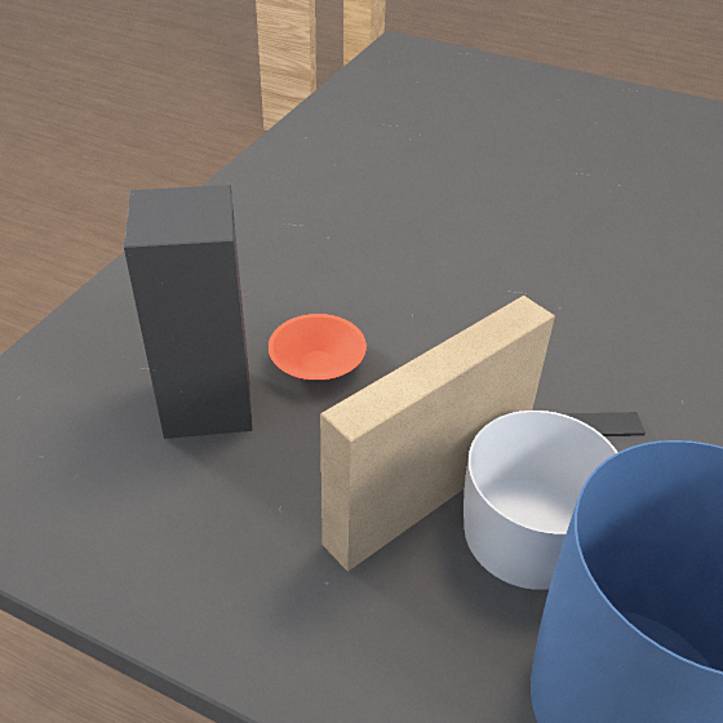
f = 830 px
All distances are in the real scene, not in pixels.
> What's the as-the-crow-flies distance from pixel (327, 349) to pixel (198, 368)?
147 mm
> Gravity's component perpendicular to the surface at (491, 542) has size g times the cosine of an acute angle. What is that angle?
86°
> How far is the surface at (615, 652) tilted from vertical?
0°
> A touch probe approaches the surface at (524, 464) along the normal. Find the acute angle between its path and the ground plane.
6°
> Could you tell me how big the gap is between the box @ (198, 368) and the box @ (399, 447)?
116 mm
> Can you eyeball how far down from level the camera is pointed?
43°
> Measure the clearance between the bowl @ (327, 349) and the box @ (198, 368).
18 mm
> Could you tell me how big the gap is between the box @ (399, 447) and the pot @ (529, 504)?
5 mm
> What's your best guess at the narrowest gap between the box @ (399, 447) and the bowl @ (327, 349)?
104 mm
